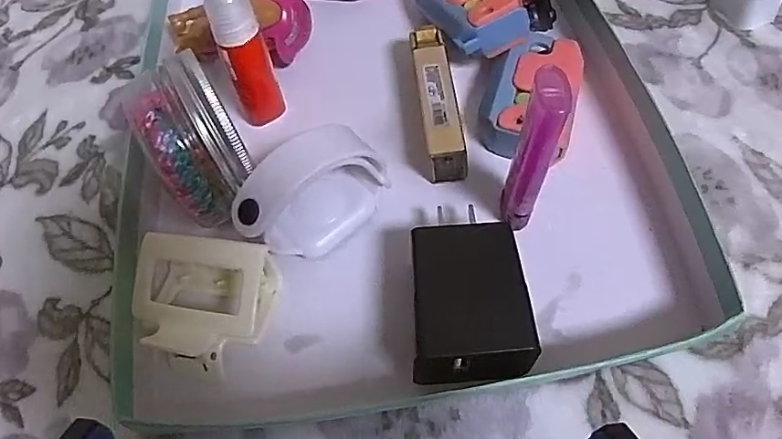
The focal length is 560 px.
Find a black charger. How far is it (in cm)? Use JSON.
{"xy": [469, 302], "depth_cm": 18.4}
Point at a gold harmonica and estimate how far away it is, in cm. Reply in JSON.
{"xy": [434, 104], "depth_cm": 23.2}
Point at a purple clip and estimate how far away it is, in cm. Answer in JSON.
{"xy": [535, 141], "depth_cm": 17.1}
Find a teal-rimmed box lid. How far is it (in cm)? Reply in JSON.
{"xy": [629, 198], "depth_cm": 22.7}
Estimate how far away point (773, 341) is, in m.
0.190
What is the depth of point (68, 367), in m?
0.222
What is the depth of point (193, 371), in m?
0.214
